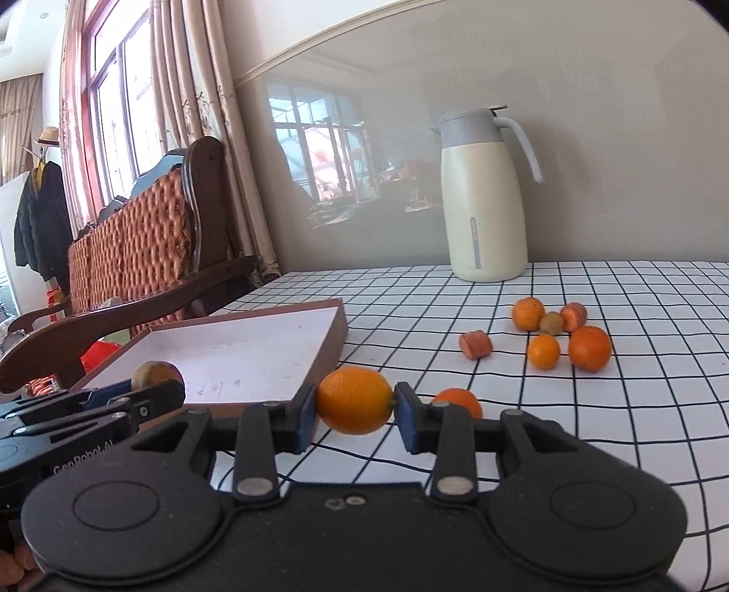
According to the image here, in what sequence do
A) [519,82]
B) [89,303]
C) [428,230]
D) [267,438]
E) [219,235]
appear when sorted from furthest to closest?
[89,303]
[219,235]
[428,230]
[519,82]
[267,438]

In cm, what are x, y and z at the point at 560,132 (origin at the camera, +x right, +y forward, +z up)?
(35.1, 45.3, 30.7)

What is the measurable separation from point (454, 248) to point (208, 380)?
0.40m

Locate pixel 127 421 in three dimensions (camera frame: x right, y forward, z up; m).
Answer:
(-0.101, 0.119, -0.049)

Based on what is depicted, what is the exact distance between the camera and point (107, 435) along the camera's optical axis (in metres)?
0.10

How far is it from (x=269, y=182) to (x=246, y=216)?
0.343 ft

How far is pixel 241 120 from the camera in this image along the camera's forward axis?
0.74 m

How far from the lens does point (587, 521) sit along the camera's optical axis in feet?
0.13

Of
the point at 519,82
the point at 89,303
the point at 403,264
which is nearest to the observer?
the point at 519,82

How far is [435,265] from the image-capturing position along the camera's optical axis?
673 mm

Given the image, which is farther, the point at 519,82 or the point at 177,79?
the point at 177,79

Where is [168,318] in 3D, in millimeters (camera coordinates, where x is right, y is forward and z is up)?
(-458, 736, -20)

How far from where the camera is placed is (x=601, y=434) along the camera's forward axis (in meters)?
0.18

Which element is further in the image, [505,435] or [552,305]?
[552,305]

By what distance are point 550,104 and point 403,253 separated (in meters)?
0.43

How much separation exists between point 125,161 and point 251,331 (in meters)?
1.80

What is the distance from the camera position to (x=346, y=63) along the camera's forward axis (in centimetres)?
58.3

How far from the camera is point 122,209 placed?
3.135 feet

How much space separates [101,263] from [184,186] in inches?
30.03

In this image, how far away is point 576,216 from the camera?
49.6 cm

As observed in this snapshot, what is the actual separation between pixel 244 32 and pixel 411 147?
0.61 m

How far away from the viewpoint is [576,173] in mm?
467

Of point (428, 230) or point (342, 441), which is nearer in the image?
point (342, 441)
